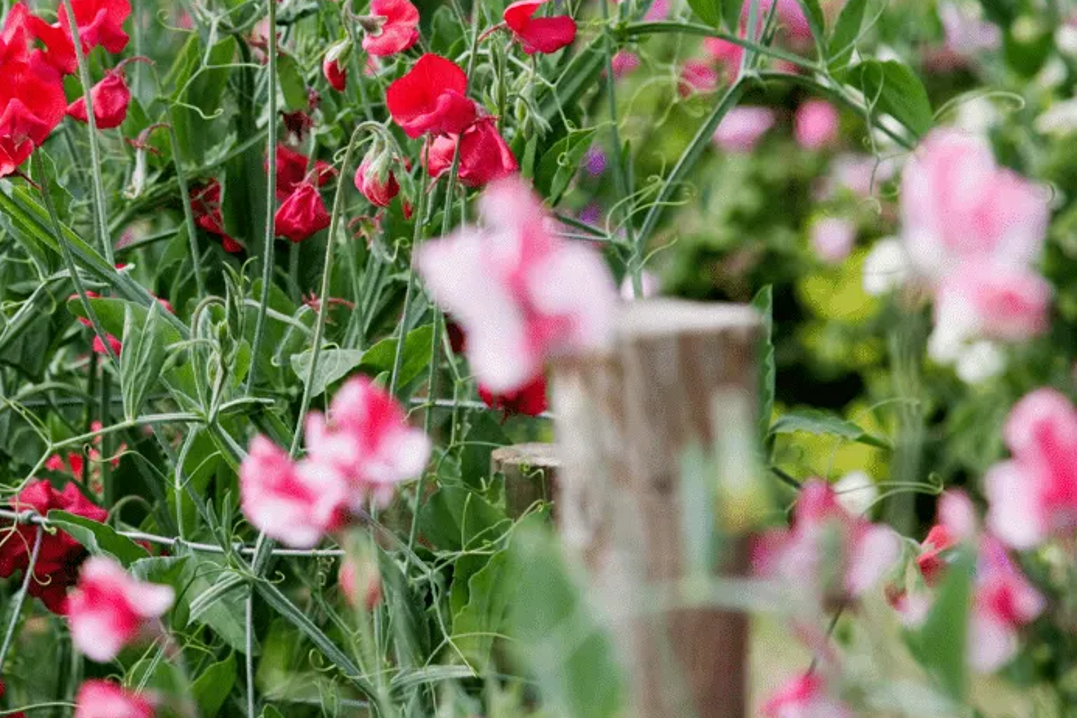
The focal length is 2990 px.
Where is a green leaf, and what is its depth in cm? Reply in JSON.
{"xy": [560, 637], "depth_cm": 79.8}
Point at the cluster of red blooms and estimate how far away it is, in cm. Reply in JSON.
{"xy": [42, 80], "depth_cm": 115.7}
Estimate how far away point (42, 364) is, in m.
1.335
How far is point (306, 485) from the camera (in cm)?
88.4
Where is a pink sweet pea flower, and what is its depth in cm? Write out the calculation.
Position in the image: (518, 286)
Endpoints: (477, 205), (554, 353)
Size in the image = √((554 - 477)² + (353 - 205)²) = 167 px
True size ≈ 4.4 cm
Distance from the camera = focal length · true size / size in the image = 2990 · 4.4 / 167 = 78.8 cm
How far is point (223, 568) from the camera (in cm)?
117.5
